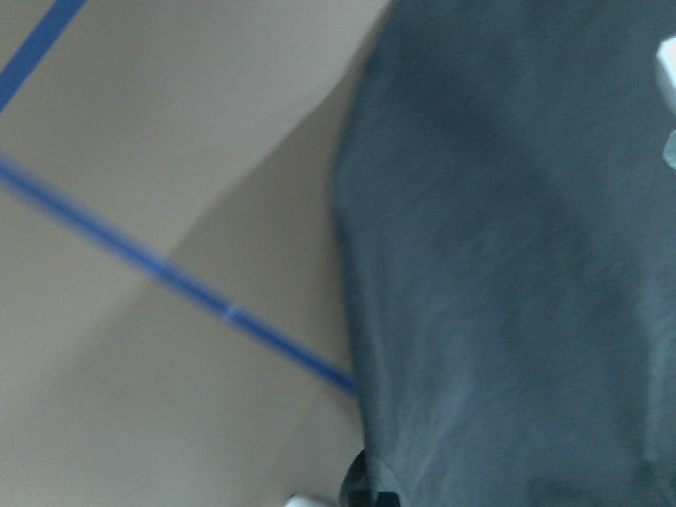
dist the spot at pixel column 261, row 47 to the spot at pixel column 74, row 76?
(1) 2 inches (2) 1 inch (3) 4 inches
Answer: 3
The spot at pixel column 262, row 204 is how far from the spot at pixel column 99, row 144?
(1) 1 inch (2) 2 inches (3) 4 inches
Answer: 3
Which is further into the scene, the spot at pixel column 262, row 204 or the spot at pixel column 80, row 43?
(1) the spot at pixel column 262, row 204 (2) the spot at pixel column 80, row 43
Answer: 1
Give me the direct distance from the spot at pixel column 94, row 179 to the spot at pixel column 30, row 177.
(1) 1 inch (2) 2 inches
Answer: 1
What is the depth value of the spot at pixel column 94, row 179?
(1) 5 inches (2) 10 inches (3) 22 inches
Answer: 2
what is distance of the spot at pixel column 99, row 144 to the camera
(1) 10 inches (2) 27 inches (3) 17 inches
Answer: 1
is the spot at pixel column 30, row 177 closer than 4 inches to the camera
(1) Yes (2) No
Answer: 2
